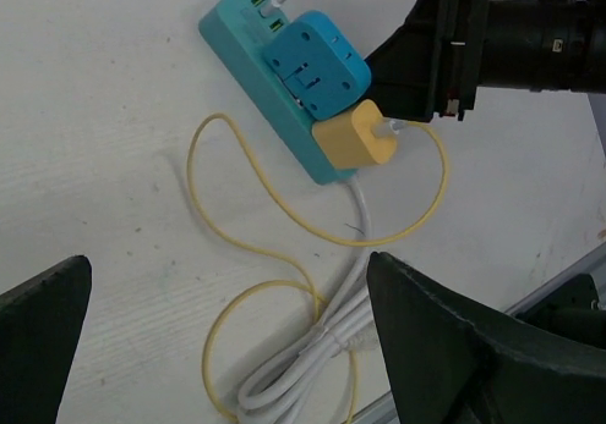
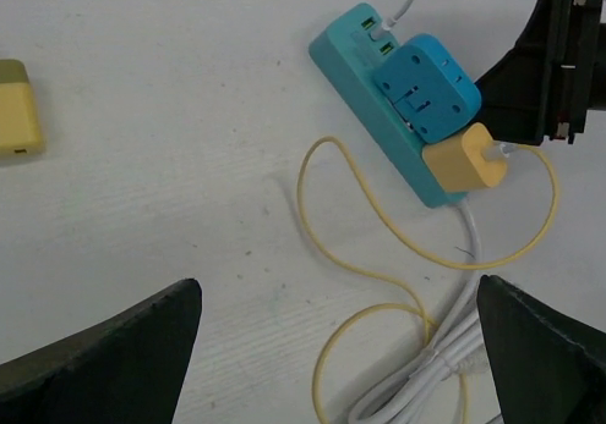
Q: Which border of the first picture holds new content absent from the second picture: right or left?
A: right
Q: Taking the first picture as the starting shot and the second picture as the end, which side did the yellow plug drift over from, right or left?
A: left
